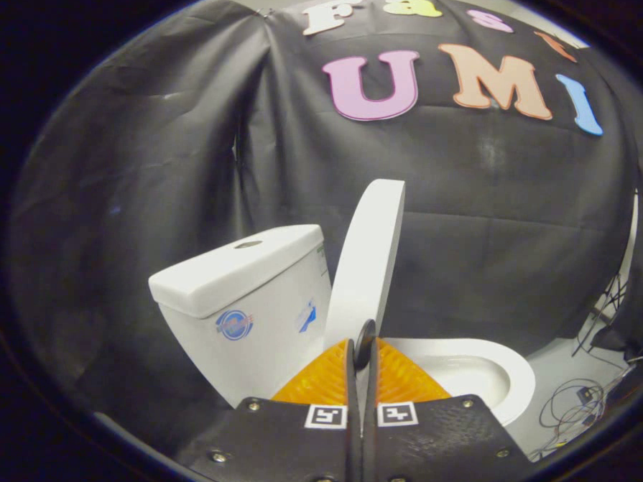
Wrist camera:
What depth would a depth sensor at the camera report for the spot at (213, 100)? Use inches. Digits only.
21.8
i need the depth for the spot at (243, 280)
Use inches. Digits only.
10.5
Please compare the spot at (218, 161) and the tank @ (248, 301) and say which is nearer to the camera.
tank @ (248, 301)
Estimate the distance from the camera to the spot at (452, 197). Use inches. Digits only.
24.7
